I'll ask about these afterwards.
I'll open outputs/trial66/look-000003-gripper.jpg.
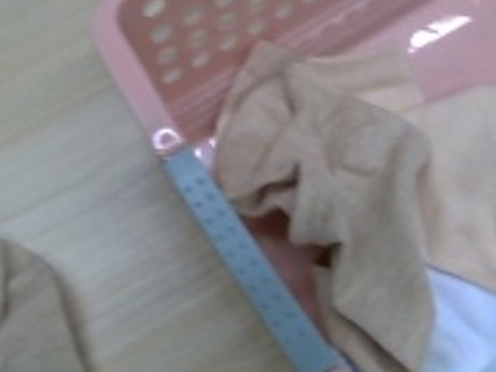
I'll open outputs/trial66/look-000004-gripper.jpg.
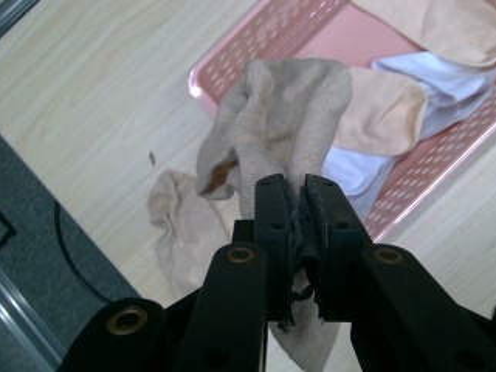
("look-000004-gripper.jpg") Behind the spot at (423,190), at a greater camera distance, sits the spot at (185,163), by 10.6 centimetres.
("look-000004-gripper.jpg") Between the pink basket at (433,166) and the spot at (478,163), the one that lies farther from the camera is the spot at (478,163).
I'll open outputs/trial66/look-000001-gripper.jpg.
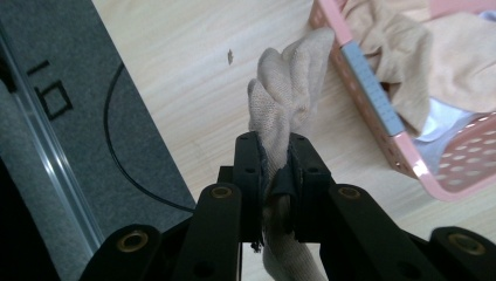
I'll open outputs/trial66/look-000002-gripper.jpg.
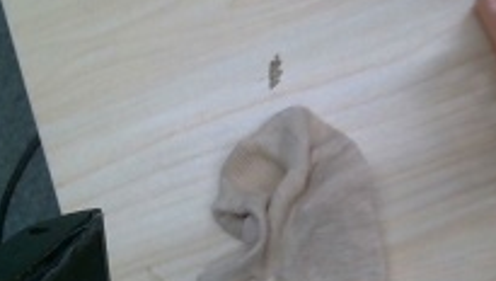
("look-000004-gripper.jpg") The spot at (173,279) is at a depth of 37.2 centimetres.
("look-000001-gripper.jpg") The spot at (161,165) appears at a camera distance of 94.2 centimetres.
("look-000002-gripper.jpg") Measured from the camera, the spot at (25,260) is 7.6 centimetres away.
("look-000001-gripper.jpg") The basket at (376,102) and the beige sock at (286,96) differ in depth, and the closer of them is the beige sock.
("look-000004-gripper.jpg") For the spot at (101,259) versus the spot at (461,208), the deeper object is the spot at (101,259).
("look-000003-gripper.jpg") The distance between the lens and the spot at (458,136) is 25.5 centimetres.
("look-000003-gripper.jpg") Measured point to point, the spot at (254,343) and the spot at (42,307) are 9.0 centimetres apart.
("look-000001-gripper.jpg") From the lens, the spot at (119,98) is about 94.1 centimetres away.
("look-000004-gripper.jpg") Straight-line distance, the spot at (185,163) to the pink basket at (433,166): 24.6 centimetres.
